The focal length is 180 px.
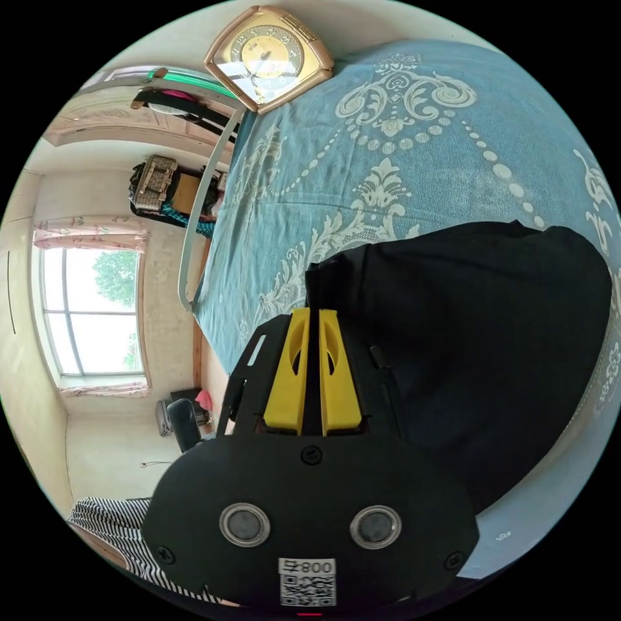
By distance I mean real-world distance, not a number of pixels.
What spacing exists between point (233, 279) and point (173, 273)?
9.703 feet

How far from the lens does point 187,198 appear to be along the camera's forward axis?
1564 millimetres

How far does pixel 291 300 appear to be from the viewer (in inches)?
12.18

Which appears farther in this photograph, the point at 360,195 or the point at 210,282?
the point at 210,282

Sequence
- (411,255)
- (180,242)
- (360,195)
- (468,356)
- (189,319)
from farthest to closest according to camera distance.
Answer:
(189,319), (180,242), (360,195), (411,255), (468,356)

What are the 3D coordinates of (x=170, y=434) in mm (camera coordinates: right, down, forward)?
(-2956, 2458, 2574)

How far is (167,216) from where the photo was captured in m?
1.567

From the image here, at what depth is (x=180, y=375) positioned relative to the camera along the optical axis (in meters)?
3.160

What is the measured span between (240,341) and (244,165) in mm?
605

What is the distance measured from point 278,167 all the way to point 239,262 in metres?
0.267

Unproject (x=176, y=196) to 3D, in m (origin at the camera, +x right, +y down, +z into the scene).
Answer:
(-1.561, -1.363, 1.452)

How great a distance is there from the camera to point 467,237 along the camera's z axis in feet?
0.368

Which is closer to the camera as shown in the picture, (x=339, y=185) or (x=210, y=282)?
(x=339, y=185)

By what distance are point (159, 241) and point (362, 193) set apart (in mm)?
3254

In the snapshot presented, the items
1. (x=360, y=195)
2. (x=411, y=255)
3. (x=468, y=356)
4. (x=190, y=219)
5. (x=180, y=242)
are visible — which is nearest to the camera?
(x=468, y=356)

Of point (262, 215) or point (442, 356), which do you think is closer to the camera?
point (442, 356)

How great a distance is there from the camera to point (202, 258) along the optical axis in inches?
104.64

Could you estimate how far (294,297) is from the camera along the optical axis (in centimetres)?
30.4

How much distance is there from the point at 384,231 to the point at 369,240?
23 millimetres

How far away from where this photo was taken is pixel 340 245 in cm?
24.1

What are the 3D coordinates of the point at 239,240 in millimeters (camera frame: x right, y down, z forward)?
(-210, -214, 467)

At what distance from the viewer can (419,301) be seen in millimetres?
152

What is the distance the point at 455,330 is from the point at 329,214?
231 mm
